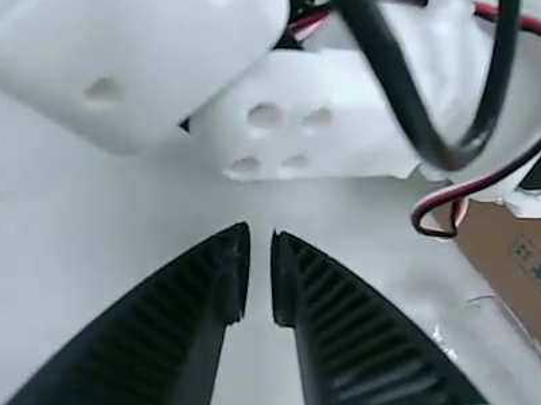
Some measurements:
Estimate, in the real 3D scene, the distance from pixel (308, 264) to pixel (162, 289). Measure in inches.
Approximately 1.2 in

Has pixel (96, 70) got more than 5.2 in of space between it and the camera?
Nope

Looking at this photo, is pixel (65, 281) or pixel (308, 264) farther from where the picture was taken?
Pixel (65, 281)

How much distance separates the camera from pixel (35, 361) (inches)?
Approximately 8.1 in

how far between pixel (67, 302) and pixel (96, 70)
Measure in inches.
Approximately 6.2 in

